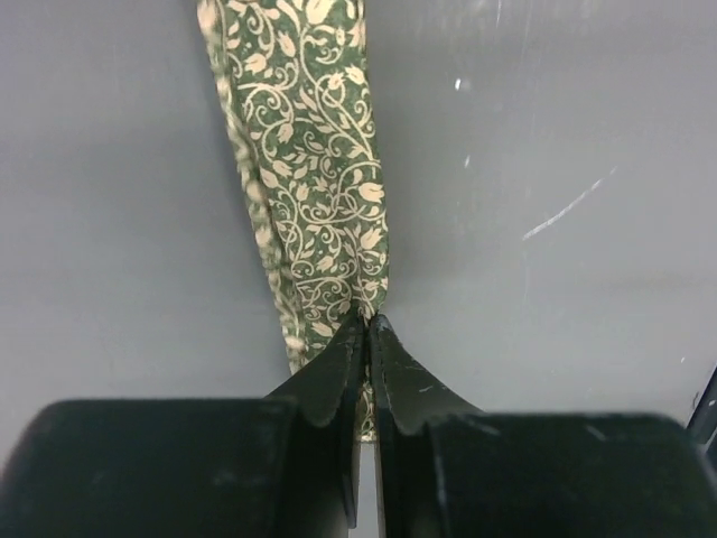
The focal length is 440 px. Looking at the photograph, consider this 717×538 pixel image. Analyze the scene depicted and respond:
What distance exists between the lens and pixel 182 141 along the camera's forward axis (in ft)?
0.42

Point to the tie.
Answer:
(315, 168)

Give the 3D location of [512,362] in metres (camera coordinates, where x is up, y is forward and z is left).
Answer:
(-0.036, 0.171, -0.058)

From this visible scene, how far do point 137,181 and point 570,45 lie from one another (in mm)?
129

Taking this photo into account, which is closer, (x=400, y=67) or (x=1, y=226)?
(x=400, y=67)

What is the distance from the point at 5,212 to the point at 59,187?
24 millimetres

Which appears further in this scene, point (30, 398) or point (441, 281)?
point (30, 398)

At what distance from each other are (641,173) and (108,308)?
0.19 metres

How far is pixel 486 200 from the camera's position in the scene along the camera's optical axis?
0.442 ft

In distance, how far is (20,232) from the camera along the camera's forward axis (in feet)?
0.48

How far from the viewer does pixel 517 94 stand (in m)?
0.12

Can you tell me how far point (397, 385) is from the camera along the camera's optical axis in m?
0.09

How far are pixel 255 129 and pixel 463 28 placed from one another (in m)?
0.06

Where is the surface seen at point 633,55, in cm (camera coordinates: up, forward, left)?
(5.5, 11.2, -7.0)

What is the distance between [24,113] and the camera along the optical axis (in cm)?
12.5

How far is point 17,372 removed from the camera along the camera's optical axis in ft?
0.60

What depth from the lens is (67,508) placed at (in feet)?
0.10

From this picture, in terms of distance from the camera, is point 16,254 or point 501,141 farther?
point 16,254
